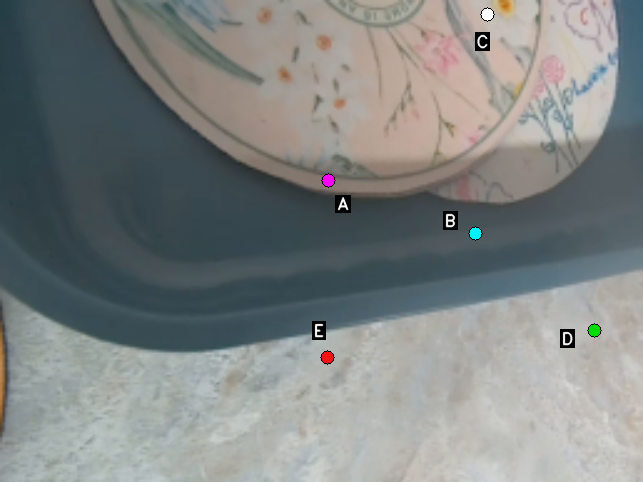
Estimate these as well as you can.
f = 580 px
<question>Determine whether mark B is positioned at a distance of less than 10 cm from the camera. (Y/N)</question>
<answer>N</answer>
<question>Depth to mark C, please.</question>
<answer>23.9 cm</answer>
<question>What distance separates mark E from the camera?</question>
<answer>22.2 cm</answer>
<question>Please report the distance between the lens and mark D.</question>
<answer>24.9 cm</answer>
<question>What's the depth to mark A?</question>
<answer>22.0 cm</answer>
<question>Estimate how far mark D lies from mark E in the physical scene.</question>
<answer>12.5 cm</answer>
